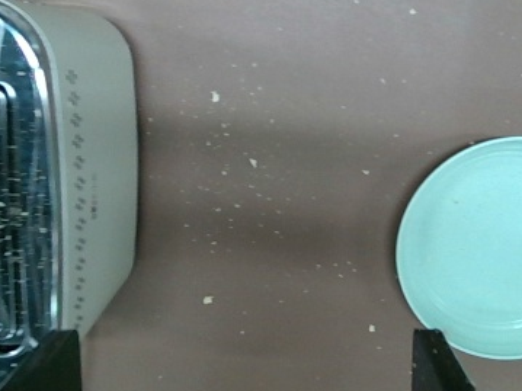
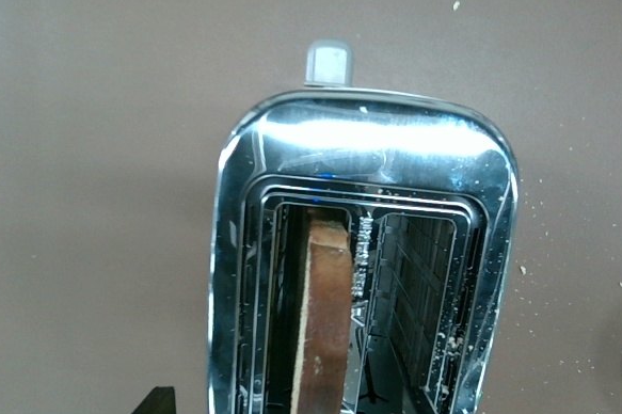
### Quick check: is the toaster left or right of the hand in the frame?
Right.

